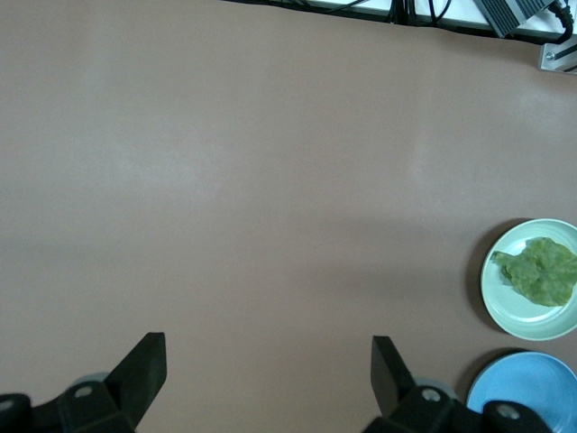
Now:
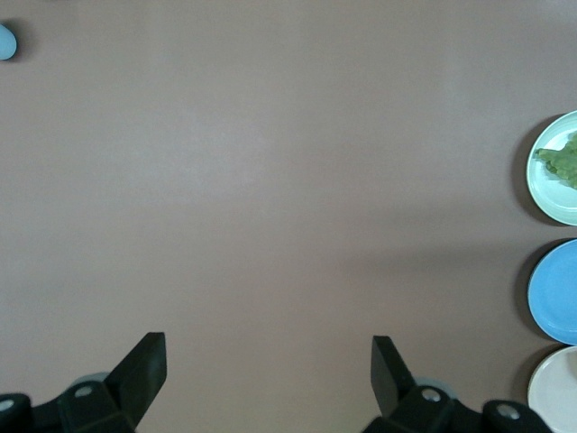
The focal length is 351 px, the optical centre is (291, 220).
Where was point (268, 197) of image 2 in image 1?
[197, 256]
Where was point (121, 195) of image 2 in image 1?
[16, 226]
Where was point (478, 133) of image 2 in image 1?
[438, 223]
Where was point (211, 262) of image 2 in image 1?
[117, 322]
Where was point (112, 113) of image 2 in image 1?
[21, 126]
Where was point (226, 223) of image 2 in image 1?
[143, 279]
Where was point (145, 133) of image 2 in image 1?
[60, 158]
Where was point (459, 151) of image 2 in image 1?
[416, 239]
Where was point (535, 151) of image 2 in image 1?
[494, 252]
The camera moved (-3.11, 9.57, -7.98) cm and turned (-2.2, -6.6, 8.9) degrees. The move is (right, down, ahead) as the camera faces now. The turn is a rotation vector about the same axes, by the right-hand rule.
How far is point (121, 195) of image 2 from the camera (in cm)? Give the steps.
Match in image 1: (16, 226)
Lens distortion: small
With the camera's turn undone = (16, 226) rotated by (2.2, 6.6, -8.9) degrees = (79, 249)
Disparity in y = 249 - 195 = 54 px
Pixels from centre = 249 - 220 = 29 px
Depth = (focal length * move down - pixels from centre * move ahead) / disparity = (351 * 9.57 - 29 * (-7.98)) / 54 = (3359.07 - (-231.42)) / 54 = 3590.49 / 54 = 66.5 cm
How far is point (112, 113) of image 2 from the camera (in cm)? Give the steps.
Match in image 1: (21, 126)
Lens distortion: small
With the camera's turn undone = (21, 126) rotated by (2.2, 6.6, -8.9) degrees = (67, 157)
Disparity in x = 67 - 112 = -45 px
Pixels from centre = 67 - 291 = -224 px
Depth = (focal length * move right - pixels from centre * move ahead) / disparity = (351 * (-3.11) - (-224) * (-7.98)) / (-45) = (-1091.61 - 1787.52) / (-45) = -2879.13 / (-45) = 64.0 cm
